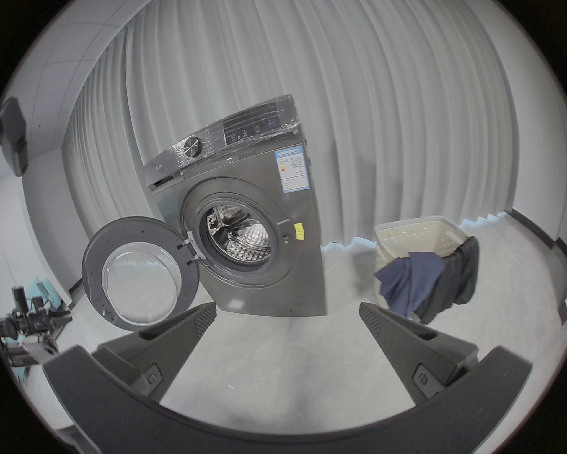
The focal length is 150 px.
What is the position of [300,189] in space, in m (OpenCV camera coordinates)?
(0.043, -0.098, 0.397)

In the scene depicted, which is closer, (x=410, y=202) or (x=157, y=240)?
(x=157, y=240)

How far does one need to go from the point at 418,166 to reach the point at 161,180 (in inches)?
54.20

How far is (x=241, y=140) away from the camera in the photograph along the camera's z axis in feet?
1.147

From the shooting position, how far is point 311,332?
602 mm

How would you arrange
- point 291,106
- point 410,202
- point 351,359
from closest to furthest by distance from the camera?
point 291,106, point 351,359, point 410,202

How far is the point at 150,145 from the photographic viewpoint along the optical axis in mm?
893

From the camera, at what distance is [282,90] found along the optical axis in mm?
668

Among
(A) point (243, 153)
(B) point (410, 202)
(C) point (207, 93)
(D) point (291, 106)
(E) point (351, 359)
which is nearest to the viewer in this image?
(D) point (291, 106)

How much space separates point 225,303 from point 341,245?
34.86 inches

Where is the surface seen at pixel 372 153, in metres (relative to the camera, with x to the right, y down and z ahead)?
(0.517, -0.431, 0.775)

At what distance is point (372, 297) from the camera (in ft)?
2.204

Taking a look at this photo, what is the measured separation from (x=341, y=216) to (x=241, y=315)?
86.8cm

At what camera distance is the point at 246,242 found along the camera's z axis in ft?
2.766

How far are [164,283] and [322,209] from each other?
94.6 centimetres

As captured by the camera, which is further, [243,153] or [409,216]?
[409,216]

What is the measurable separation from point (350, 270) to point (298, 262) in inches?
21.41

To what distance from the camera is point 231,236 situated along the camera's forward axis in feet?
2.889

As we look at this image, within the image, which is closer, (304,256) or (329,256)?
(304,256)

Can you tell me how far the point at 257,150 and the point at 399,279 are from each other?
570 millimetres

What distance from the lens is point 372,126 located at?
695 millimetres

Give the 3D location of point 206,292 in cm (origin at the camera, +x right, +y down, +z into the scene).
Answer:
(-54.6, 46.8, 97.8)

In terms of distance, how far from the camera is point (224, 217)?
0.857 metres
